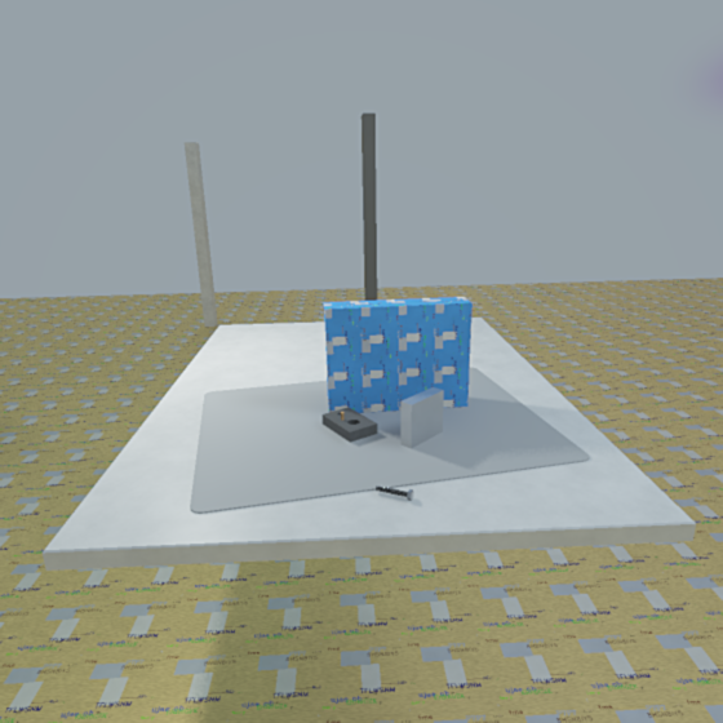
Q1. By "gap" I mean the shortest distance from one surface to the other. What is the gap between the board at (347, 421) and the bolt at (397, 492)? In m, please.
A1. 0.142

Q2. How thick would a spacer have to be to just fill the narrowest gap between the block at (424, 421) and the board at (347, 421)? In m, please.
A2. 0.052

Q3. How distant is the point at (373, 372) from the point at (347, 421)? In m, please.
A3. 0.103

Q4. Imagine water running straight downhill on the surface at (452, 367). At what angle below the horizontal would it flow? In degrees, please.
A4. 90

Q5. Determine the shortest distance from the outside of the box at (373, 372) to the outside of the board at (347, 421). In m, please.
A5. 0.011

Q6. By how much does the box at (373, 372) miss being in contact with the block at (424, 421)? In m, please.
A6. 0.077

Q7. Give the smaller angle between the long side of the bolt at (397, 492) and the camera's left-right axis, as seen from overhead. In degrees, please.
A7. 23

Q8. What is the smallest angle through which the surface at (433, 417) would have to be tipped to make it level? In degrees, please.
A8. 90

